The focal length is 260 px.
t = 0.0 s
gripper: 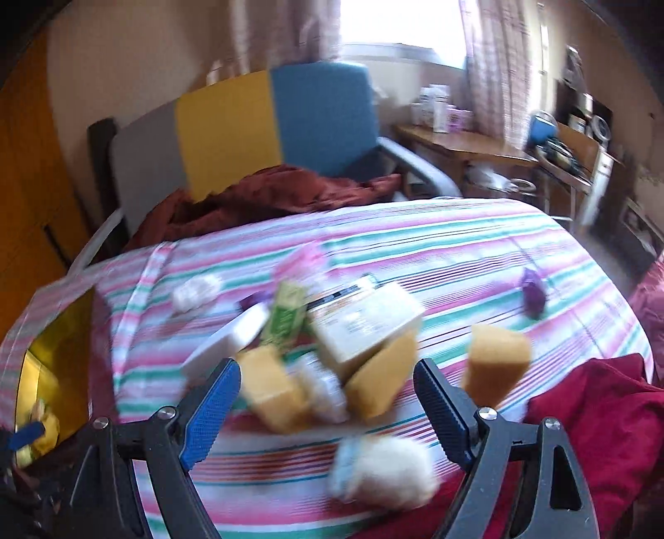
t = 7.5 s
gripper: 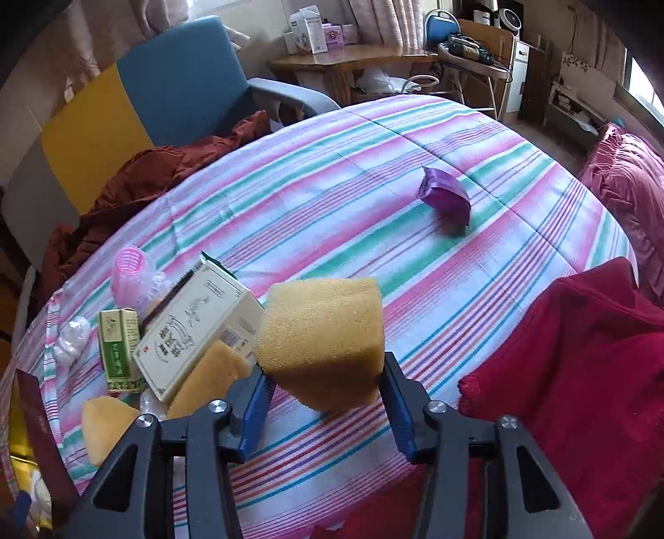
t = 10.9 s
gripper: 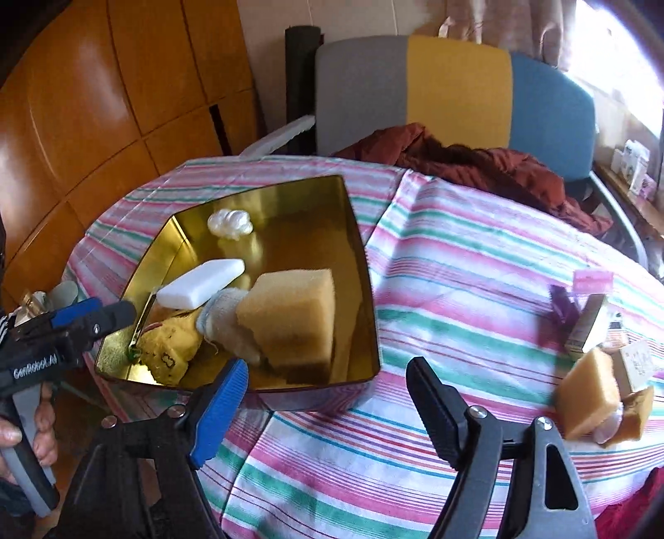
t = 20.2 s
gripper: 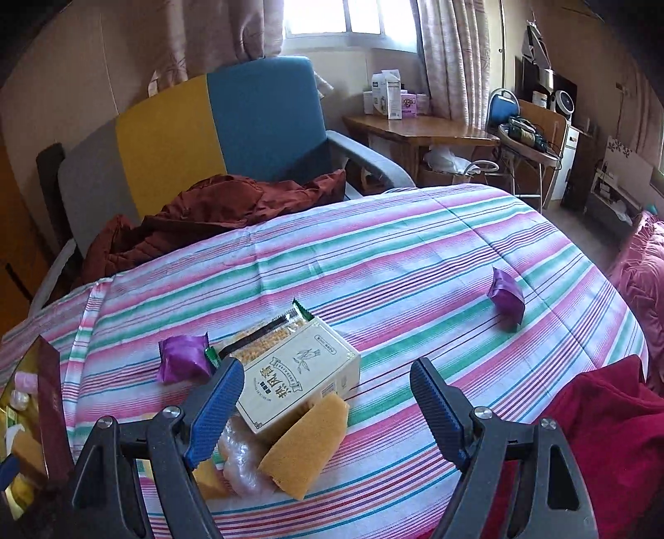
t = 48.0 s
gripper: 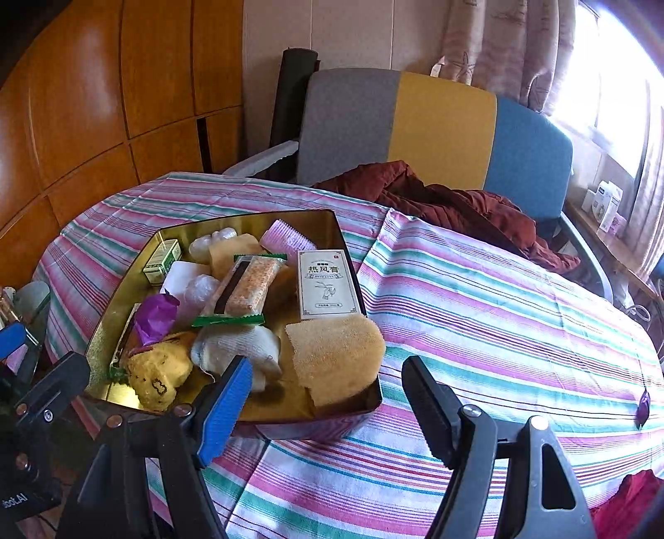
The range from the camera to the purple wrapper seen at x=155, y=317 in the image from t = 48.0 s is 20 cm.
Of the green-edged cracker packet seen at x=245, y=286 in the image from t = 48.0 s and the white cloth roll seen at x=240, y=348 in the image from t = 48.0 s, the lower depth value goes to the white cloth roll.
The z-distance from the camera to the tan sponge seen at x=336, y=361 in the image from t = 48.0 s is 15 cm.
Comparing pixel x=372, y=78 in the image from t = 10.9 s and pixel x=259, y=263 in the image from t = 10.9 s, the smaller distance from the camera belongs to pixel x=259, y=263 in the image from t = 10.9 s.
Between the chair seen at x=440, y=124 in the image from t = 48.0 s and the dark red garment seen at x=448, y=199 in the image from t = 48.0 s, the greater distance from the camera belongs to the chair.
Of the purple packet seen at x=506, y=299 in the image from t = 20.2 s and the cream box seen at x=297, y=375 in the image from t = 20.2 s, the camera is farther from the purple packet.
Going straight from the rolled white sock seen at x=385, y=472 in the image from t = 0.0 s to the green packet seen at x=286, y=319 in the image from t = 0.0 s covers 16 cm.
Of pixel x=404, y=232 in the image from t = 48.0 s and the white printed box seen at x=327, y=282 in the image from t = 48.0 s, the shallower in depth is the white printed box seen at x=327, y=282 in the image from t = 48.0 s.
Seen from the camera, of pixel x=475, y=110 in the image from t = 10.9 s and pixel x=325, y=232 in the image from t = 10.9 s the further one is pixel x=475, y=110 in the image from t = 10.9 s.
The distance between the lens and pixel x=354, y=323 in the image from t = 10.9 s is 23 cm.
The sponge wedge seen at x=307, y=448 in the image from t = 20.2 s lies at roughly 13 cm from the camera.
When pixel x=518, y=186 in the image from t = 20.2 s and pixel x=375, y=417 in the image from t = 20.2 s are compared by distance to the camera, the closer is pixel x=375, y=417 in the image from t = 20.2 s.
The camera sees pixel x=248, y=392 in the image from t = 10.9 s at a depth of 15 cm.
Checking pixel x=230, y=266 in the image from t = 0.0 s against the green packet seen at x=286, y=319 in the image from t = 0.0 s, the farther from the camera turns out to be pixel x=230, y=266 in the image from t = 0.0 s.
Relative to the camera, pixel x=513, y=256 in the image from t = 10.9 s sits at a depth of 26 cm.
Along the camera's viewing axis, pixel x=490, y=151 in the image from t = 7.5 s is 27 cm out.
